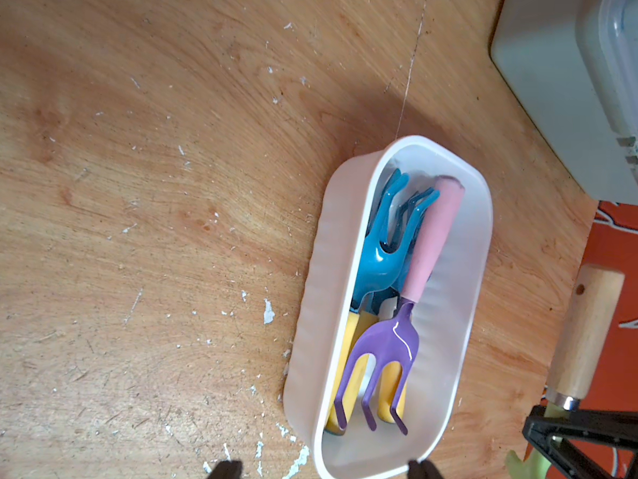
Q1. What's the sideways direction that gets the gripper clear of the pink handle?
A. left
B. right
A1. A. left

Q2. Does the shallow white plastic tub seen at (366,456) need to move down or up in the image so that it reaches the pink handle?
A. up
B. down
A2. A. up

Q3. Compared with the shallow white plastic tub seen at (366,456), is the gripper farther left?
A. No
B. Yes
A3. B. Yes

